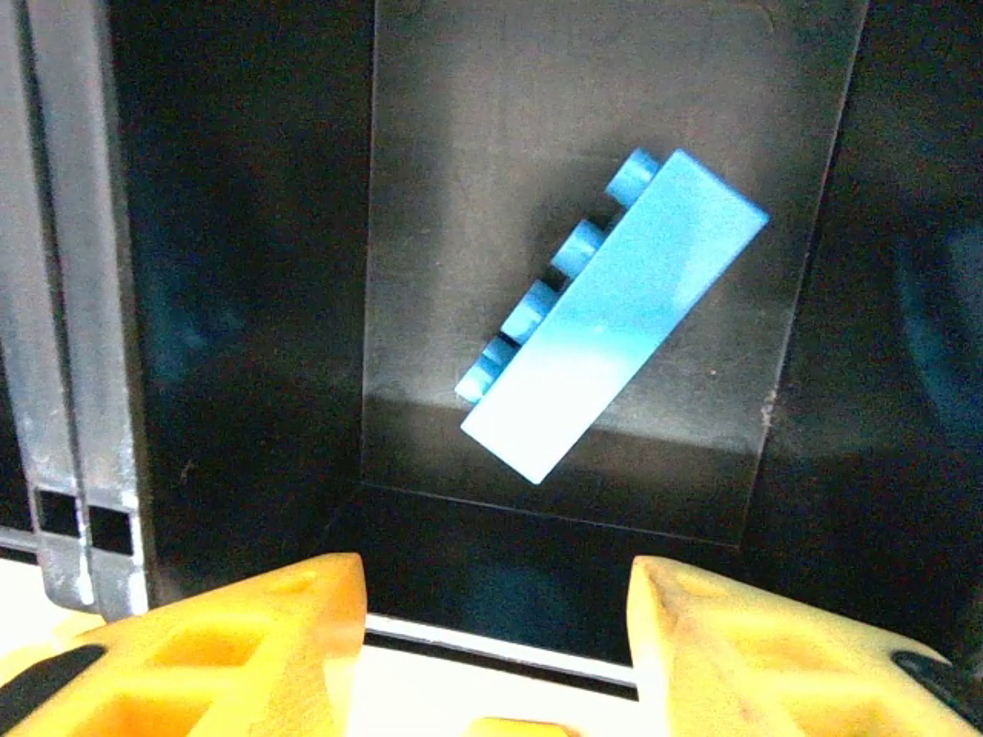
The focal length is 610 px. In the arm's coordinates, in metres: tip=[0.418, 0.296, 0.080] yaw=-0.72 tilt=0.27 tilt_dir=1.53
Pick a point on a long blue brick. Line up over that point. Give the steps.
Long blue brick: at (615, 315)
Spot straight below the gripper: (537, 445)
Offset right in the picture ≈ 0.016 m
Offset up in the picture ≈ 0.039 m
Picture right, in the arm's axes = (cos(yaw), sin(yaw)) = (cos(-0.72), sin(-0.72)) = (0.752, -0.659)
Picture up, in the arm's axes = (-sin(yaw), cos(yaw)) = (0.659, 0.752)
Move = offset right × picture right + offset up × picture up = 0.016 × (0.752, -0.659) + 0.039 × (0.659, 0.752) = (0.038, 0.019) m
New position = tip + move = (0.418, 0.296) + (0.038, 0.019) = (0.456, 0.315) m
Distance to move = √(0.038² + 0.019²) = 0.042 m
Lined up before moving (within 0.02 m)? 0.042 ≥ 0.02, so no
